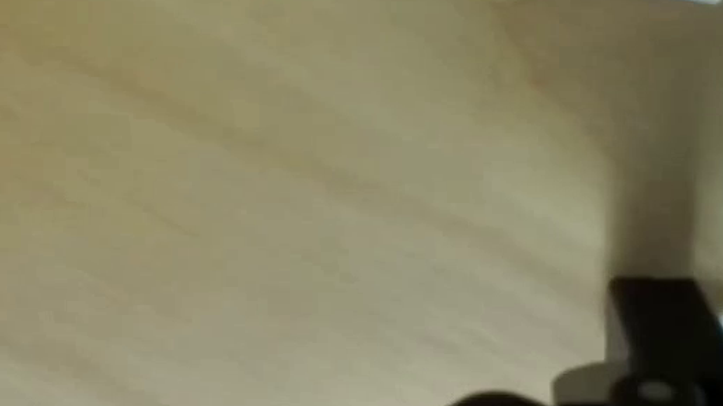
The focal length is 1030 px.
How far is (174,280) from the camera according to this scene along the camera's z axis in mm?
176

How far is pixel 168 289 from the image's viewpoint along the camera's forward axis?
6.97 inches

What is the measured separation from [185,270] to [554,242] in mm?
62

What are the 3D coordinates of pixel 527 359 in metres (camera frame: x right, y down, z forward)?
(0.029, 0.027, 0.175)

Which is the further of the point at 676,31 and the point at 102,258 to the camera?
the point at 102,258

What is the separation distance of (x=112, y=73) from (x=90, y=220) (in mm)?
25

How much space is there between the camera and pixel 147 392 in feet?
0.60

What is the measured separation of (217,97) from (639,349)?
0.249 ft

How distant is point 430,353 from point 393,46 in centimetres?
5.3

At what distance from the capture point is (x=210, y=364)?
0.594ft

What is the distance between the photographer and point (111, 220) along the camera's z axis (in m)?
0.17

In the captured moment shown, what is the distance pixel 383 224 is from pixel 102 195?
0.149 ft

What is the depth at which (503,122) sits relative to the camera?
0.532 feet

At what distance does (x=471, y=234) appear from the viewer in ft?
0.55

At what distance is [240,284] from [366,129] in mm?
35

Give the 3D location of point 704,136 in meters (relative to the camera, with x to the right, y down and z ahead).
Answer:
(0.055, -0.011, 0.160)

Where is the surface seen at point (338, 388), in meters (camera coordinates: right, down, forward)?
(-0.004, 0.033, 0.181)

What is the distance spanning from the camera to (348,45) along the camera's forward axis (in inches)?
6.32

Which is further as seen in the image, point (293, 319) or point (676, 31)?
point (293, 319)

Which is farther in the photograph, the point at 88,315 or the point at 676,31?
the point at 88,315

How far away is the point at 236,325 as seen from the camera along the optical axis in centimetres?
17.8
